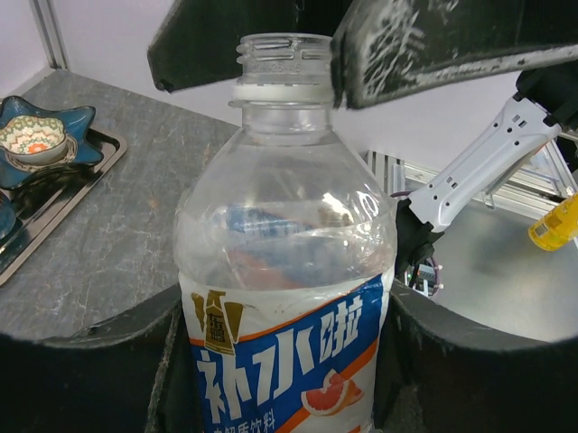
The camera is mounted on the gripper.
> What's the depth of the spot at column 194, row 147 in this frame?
About 699 millimeters.
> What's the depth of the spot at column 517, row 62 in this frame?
About 85 millimeters.
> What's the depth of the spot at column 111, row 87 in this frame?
About 752 millimeters.
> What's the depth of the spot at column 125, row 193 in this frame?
About 594 millimeters.
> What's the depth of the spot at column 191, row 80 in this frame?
About 115 millimeters.
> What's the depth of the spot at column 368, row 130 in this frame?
About 787 millimeters.
